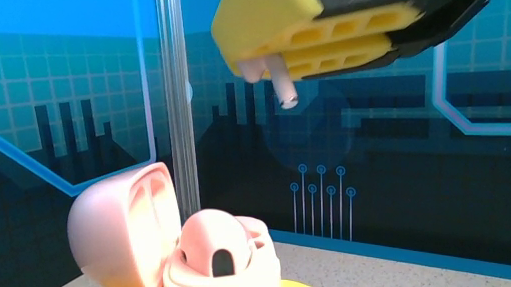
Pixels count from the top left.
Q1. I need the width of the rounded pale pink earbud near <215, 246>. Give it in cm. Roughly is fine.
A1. I'd estimate 1 cm.

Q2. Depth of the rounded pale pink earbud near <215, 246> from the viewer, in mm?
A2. Its depth is about 62 mm.

